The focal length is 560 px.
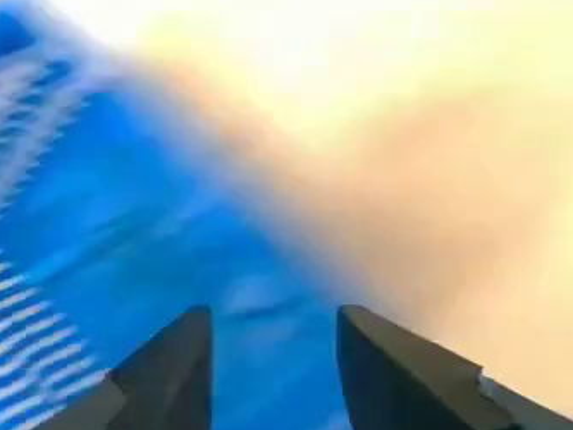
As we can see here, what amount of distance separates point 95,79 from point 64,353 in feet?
0.337

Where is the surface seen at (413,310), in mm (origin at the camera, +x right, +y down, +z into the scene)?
(41, 32, 188)

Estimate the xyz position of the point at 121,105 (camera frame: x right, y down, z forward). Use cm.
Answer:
(-5.8, -3.8, 19.2)

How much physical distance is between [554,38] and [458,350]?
99mm

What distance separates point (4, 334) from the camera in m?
0.194

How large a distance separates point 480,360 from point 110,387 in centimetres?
14.8

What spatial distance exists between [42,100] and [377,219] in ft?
0.383

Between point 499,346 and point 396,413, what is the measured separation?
0.119 metres

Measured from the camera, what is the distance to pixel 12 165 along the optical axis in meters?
0.191

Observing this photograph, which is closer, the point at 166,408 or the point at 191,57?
the point at 166,408

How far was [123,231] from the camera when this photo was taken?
197 mm

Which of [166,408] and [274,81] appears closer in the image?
[166,408]

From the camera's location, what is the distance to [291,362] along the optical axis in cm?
19.2

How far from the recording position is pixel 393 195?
185 mm

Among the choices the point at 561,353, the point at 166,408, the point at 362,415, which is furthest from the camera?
the point at 561,353

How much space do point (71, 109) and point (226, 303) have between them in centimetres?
8.8

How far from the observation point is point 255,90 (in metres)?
0.188

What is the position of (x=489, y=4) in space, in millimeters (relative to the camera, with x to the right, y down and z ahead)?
(59, -62, 175)

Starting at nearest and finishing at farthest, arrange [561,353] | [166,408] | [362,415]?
[166,408]
[362,415]
[561,353]

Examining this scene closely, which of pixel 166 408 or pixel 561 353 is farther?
pixel 561 353

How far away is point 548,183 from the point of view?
7.00 inches

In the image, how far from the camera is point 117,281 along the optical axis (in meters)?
0.200

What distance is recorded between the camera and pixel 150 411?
0.205 feet
